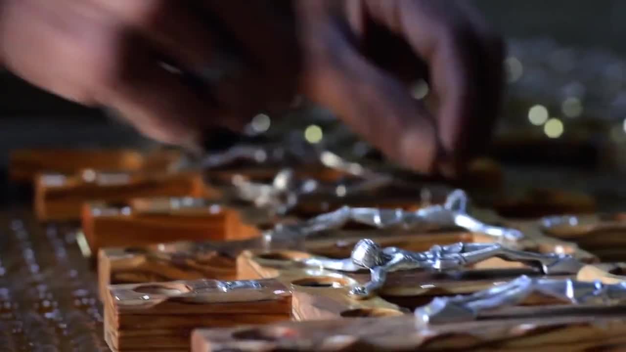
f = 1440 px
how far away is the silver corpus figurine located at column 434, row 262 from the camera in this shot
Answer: 17.6 in
